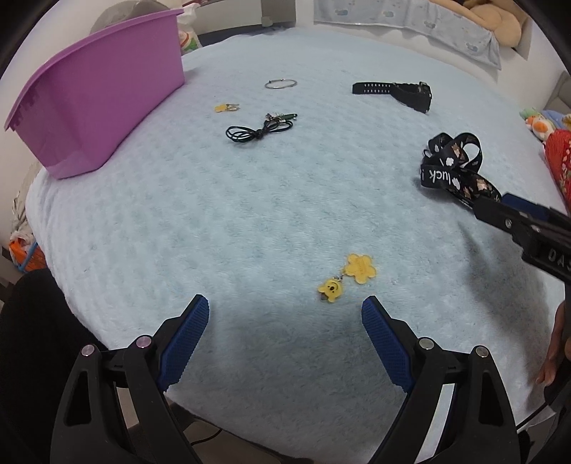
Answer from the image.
Tell me how far into the scene the surface at <253, 342> sits, measured from the camera.

I'd say 4.5 inches.

What's the depth to the surface at <300, 245>?

Looks like 5.6 inches.

The surface at <192, 414> or the surface at <131, 207>: which one is farther away from the camera?

The surface at <131, 207> is deeper.

closest to cam between the surface at <203, 332> and the surface at <327, 408>?

It looks like the surface at <327, 408> is nearer.

the depth at the surface at <197, 263>?

Close to 5.4 inches.

